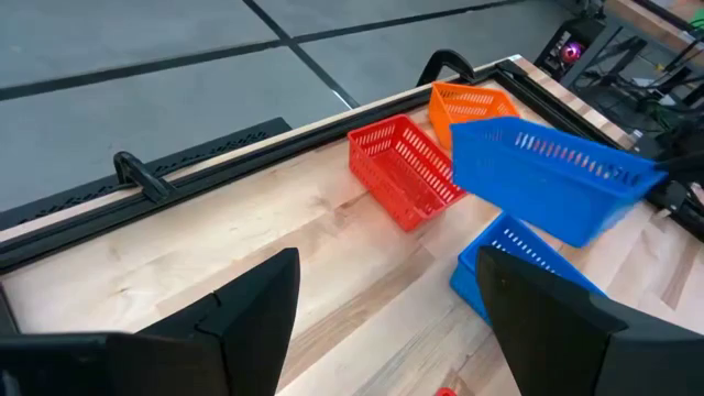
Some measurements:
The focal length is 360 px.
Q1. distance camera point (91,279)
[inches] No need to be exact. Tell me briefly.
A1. Around 13 inches.

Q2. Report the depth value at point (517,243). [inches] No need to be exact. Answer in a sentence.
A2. Its depth is about 17 inches.

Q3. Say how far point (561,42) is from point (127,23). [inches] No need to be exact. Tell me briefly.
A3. About 110 inches.

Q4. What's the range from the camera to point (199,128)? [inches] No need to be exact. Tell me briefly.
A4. Around 62 inches.

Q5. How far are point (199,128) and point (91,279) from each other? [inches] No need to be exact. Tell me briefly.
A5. About 55 inches apart.

